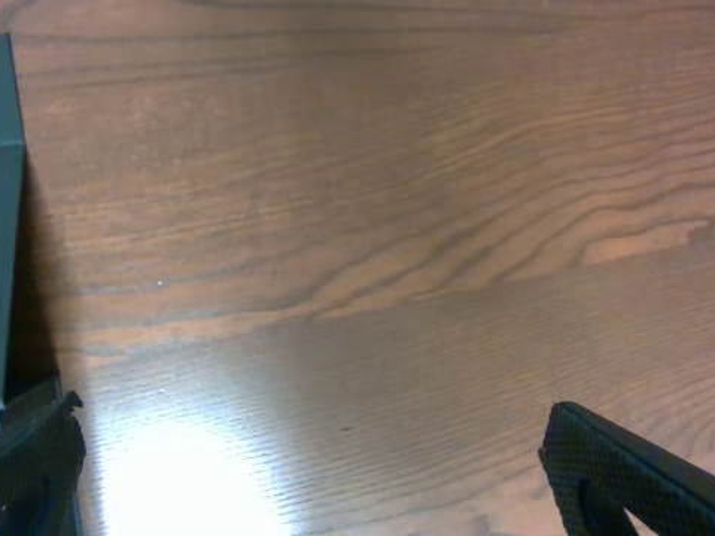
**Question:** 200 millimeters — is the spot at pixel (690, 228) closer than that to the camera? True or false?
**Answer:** false

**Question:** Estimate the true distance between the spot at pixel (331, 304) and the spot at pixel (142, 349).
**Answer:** Estimated: 143 millimeters.

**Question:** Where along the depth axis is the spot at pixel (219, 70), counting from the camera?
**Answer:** It's 348 millimeters away.

